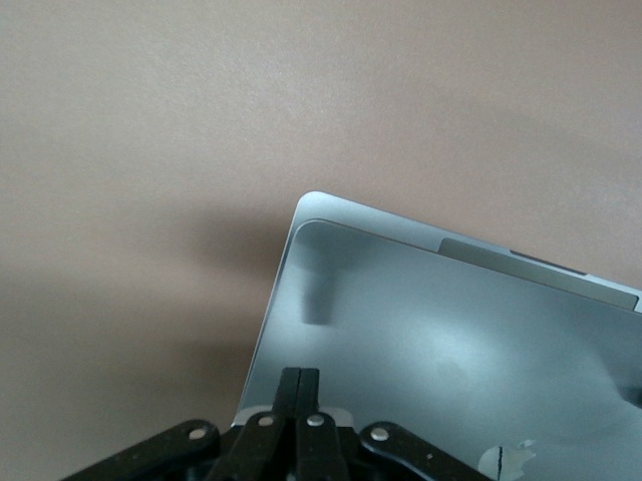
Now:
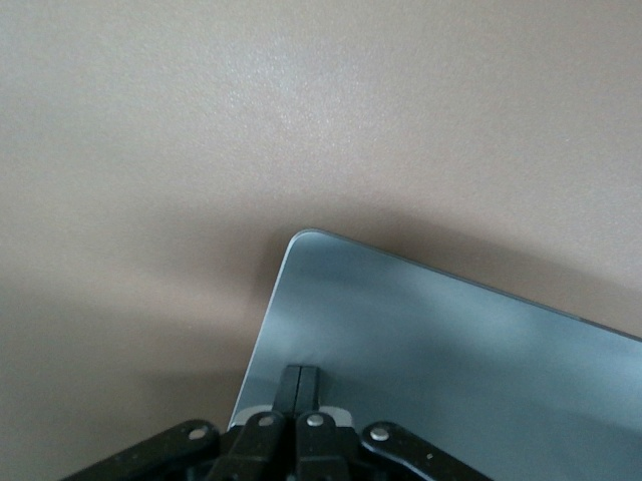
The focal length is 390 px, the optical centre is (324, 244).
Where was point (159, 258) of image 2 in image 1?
[200, 218]
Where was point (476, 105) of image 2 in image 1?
[430, 96]
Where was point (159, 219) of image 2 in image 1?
[200, 189]
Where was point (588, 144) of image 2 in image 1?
[511, 123]
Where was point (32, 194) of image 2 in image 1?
[102, 174]
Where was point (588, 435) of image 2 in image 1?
[521, 337]
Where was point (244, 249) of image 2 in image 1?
[264, 209]
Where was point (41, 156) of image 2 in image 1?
[109, 144]
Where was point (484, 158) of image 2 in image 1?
[437, 135]
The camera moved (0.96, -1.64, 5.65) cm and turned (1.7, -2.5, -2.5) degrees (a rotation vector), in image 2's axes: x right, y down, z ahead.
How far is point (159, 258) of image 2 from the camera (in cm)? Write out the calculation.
Match in image 1: (200, 218)
Lens distortion: small
Corrected for the turn = (200, 218) rotated by (-1.7, 2.5, 2.5) degrees = (220, 225)
Disparity in x = 220 - 159 = 61 px
Pixels from centre = 220 - 324 = -104 px
Depth = (focal length × move right - pixels from centre × move ahead) / disparity = (390 × 0.96 - (-104) × 5.65) / 61 = (374.4 - (-587.6)) / 61 = 962 / 61 = 15.8 cm
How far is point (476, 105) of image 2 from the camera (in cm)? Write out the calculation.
Match in image 1: (430, 96)
Lens distortion: small
Corrected for the turn = (430, 96) rotated by (-1.7, 2.5, 2.5) degrees = (453, 112)
Disparity in x = 453 - 476 = -23 px
Pixels from centre = 453 - 324 = 129 px
Depth = (focal length × move right - pixels from centre × move ahead) / disparity = (390 × 0.96 - 129 × 5.65) / (-23) = (374.4 - 728.85) / (-23) = -354.45 / (-23) = 15.4 cm
